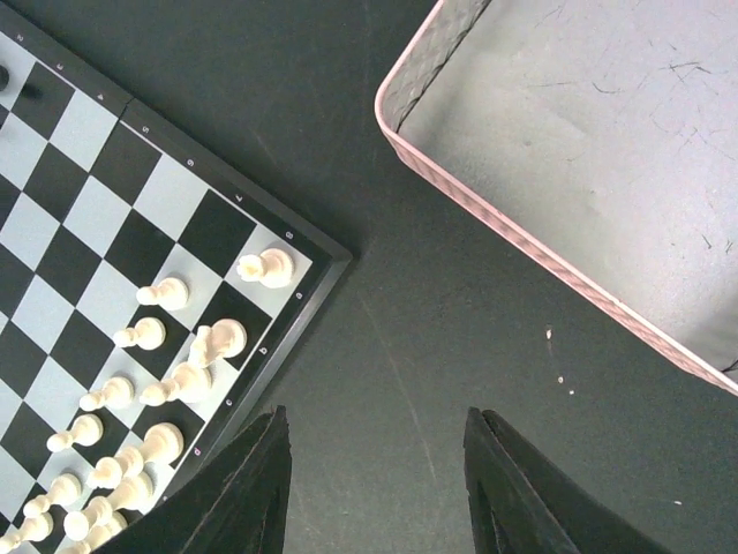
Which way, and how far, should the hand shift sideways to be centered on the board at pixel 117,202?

left 13.2 cm

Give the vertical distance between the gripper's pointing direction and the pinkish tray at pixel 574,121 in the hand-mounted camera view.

up 4.8 cm

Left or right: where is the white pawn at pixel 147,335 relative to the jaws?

left

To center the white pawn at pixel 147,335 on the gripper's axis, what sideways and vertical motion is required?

left 11.1 cm, down 4.9 cm

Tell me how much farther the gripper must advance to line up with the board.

roughly 14.9 cm

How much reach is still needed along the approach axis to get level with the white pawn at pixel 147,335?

roughly 11.2 cm

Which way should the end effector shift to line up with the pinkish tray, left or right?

right

